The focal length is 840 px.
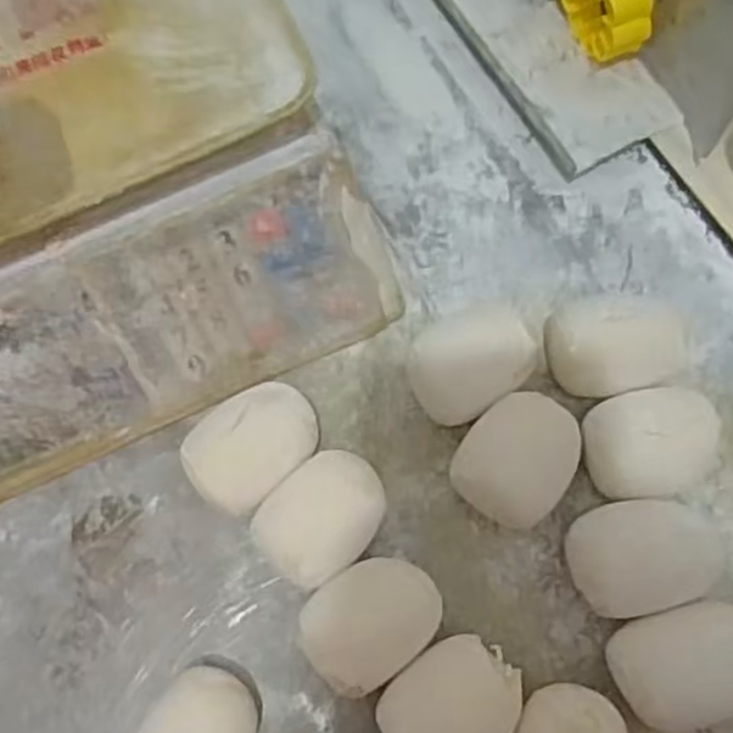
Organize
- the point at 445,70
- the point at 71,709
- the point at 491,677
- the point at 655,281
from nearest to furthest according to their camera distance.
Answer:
the point at 491,677
the point at 71,709
the point at 655,281
the point at 445,70

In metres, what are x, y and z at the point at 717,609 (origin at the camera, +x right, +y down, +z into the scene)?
(0.154, 0.106, 0.361)

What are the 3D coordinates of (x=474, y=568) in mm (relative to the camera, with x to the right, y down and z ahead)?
(53, 99, 404)

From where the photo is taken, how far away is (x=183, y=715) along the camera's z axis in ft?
1.179

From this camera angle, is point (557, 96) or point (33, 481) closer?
point (33, 481)

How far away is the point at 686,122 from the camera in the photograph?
475 millimetres

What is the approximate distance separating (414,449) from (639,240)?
0.568 feet

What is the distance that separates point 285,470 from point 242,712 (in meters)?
0.109

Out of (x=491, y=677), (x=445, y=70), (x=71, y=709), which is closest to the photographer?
(x=491, y=677)

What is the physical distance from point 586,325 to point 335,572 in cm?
16.7

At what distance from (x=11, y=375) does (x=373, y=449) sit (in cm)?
17.8

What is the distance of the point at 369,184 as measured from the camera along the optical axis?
0.479m

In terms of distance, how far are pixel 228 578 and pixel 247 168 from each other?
0.655ft

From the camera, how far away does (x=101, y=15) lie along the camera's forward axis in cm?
40.6

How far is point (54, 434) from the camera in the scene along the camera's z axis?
16.24 inches

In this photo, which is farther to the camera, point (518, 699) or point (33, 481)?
point (33, 481)

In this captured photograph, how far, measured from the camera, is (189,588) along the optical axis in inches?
16.15

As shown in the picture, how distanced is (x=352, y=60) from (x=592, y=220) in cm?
17.4

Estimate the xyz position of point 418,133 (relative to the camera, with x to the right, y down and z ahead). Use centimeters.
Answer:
(3.0, -13.5, 49.2)

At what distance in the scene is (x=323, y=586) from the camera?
372 millimetres

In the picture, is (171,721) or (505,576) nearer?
(171,721)

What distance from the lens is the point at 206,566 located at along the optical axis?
1.355 feet

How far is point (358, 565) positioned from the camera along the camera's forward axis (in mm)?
371
